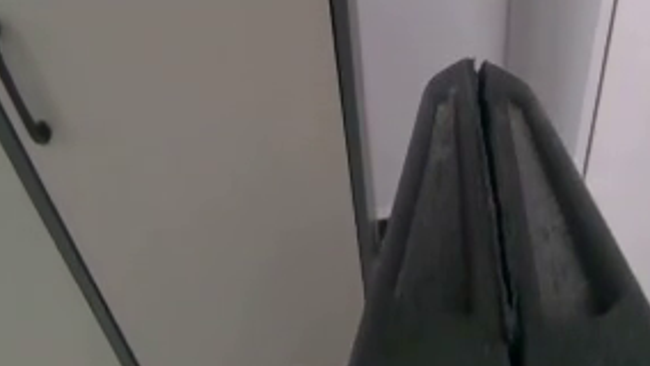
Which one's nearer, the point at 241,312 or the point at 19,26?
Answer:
The point at 19,26.
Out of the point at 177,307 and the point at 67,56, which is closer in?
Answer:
The point at 67,56.
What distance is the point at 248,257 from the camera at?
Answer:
65.8 cm.
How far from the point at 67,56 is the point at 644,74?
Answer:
39.9 cm.
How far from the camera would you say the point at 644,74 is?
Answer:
51.6 cm.
